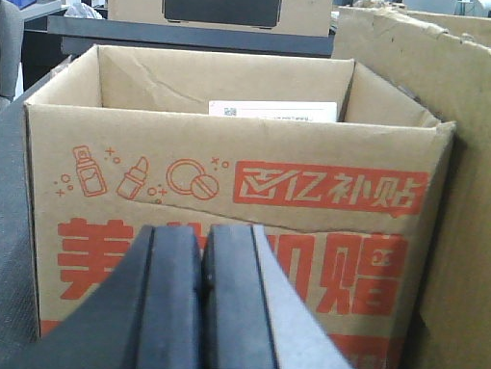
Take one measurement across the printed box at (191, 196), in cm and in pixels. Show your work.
True span ~ 19.6 cm
Opposite edges: (29, 176), (433, 226)
Span in the image = sqrt((433 - 29)**2 + (226 - 176)**2) = 407 px
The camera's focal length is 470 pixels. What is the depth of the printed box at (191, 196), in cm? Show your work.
Distance = focal length * true span / span in the image = 470 * 19.6 / 407 = 22.6 cm
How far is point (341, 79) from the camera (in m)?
0.369
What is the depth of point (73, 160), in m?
0.225
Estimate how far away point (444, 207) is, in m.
0.232
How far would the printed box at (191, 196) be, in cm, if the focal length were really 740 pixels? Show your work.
Distance = focal length * true span / span in the image = 740 * 19.6 / 407 = 35.6 cm
